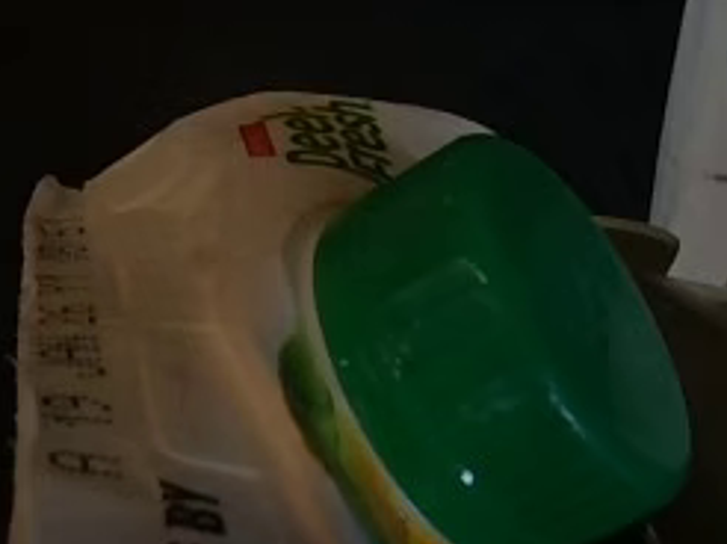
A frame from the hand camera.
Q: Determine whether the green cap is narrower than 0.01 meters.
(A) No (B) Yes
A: A
